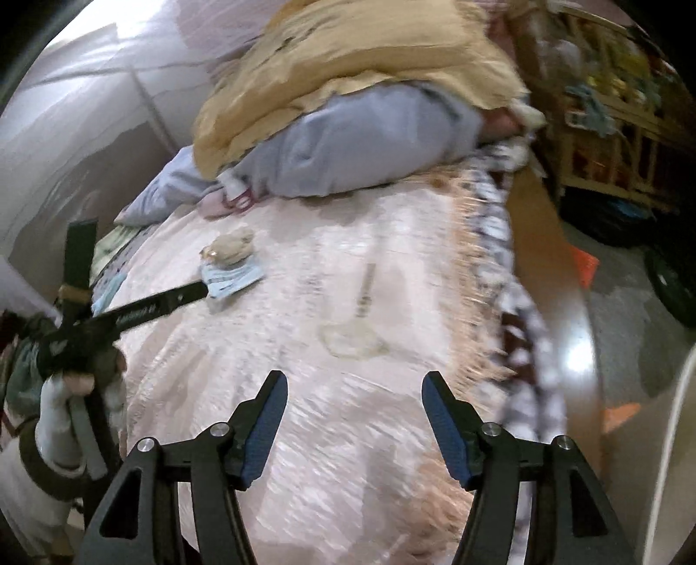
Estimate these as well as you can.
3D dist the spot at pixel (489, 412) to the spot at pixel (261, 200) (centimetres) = 55.1
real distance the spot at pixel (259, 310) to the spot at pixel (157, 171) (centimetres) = 204.0
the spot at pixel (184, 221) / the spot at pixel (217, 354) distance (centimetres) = 61.4
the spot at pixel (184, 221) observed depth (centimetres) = 67.1
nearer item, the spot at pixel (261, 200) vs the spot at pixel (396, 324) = spot at pixel (396, 324)
